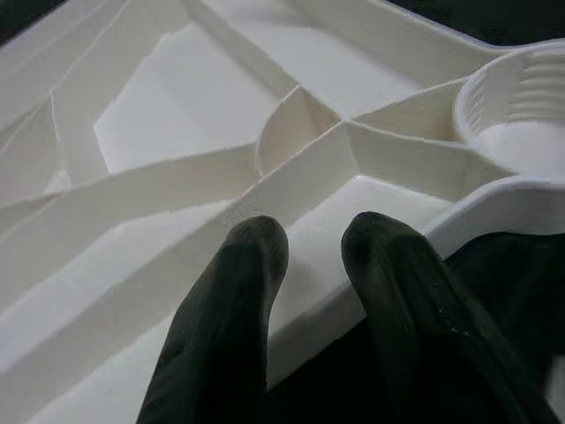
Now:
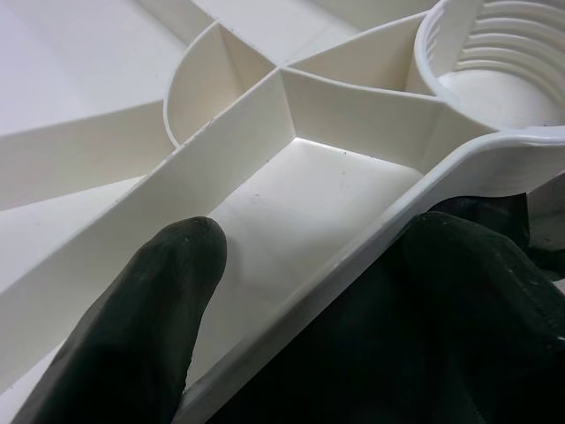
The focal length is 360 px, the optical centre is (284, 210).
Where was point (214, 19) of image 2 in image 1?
[298, 83]
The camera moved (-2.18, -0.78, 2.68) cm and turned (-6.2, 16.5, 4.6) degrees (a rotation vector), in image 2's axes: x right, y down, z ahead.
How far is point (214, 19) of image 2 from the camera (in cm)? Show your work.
In image 1: (298, 83)
Lens distortion: small
With the camera's turn undone = (298, 83) rotated by (6.2, -16.5, -4.6) degrees = (178, 35)
Parallax in x = 178 - 214 = -36 px
Pixels from centre = 178 - 284 = -106 px
Depth = (focal length × move right - pixels from centre × move ahead) / parallax = (360 × (-2.18) - (-106) × 2.68) / (-36) = (-784.8 - (-284.08)) / (-36) = -500.72 / (-36) = 13.9 cm
